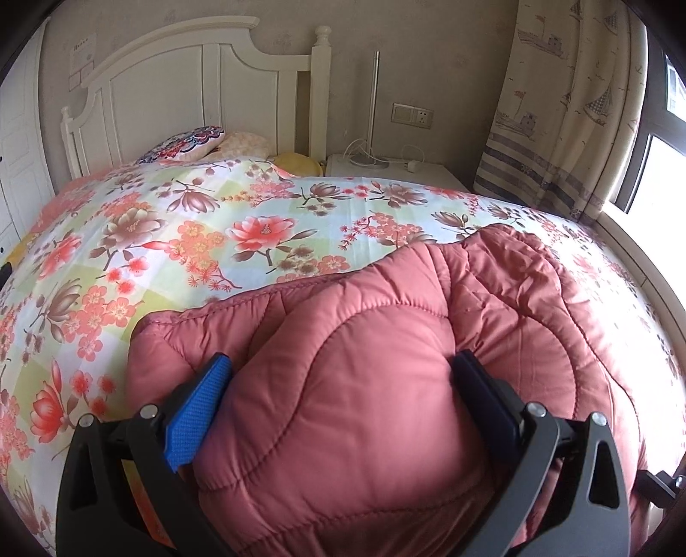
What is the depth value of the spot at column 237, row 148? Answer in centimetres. 76.9
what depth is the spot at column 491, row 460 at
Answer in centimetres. 6.8
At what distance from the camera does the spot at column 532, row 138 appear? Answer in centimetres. 61.6
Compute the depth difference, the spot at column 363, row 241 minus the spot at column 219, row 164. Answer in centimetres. -5.5
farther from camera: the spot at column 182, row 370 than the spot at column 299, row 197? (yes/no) No.
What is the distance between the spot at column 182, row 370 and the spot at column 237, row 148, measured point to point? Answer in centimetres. 87.8
